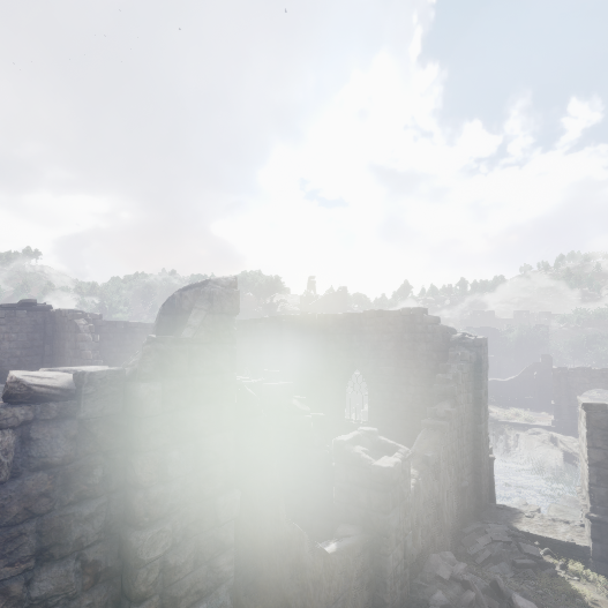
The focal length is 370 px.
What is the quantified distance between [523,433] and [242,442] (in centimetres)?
4187

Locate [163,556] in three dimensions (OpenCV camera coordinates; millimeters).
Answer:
(-1446, 2618, 3611)

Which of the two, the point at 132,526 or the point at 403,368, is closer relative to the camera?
the point at 132,526

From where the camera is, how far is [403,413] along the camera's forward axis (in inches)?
692

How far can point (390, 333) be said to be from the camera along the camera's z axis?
18.5 m

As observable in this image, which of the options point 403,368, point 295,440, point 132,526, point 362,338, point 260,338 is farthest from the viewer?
point 260,338

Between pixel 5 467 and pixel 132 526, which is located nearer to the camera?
pixel 5 467

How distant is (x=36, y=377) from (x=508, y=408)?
52.6 m

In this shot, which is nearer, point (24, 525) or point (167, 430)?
point (24, 525)

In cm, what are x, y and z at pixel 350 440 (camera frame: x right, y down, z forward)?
(110, 329, 859)

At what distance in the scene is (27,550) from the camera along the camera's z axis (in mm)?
2976

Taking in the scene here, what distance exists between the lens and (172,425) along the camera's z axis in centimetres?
384

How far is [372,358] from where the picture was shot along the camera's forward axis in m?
18.9

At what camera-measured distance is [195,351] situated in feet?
13.7

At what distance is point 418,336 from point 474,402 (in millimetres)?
3787

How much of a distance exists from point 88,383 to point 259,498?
9.86 feet

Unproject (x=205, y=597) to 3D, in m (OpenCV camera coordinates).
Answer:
(-1.11, 3.35, 3.97)

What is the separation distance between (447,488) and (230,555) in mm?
10274

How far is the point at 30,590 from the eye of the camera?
2.97 meters

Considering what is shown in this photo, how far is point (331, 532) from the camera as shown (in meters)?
8.60

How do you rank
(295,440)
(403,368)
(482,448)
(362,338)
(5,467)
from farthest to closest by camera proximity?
1. (362,338)
2. (403,368)
3. (482,448)
4. (295,440)
5. (5,467)

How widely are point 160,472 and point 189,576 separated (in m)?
1.27

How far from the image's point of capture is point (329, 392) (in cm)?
2026
